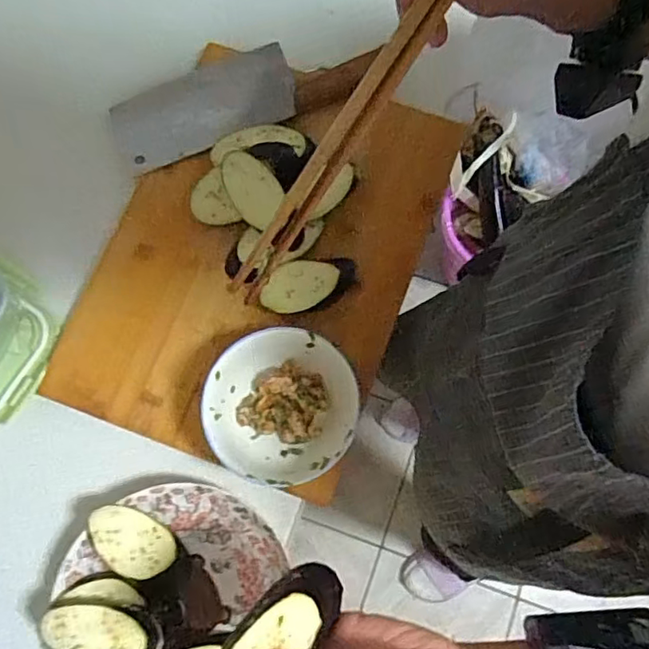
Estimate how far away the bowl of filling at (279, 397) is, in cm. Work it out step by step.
Endpoints: (279, 326), (279, 489)
Real size ≈ 13.9 cm
Size in the image = 489 − 326 = 163 px
Focal length ≈ 570 px
Distance from the camera = focal length × real size ÷ size in the image = 570 × 13.9 ÷ 163 = 48.6 cm
